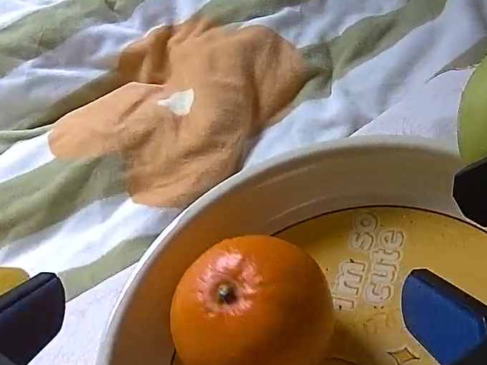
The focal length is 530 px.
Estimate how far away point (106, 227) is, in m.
0.485
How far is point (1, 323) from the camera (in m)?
0.109
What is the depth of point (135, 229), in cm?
47.5
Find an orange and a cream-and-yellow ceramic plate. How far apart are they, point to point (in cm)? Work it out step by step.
Orange: at (250, 309), depth ~ 16.8 cm
Cream-and-yellow ceramic plate: at (369, 206), depth ~ 22.9 cm
Difference in the image plane ~ 6.1 cm
Depth difference = 22.9 - 16.8 = 6.1 cm
Straight-line distance = sqrt(difference in the image plane**2 + depth difference**2) = sqrt(6.1**2 + 6.1**2) = 8.6 cm
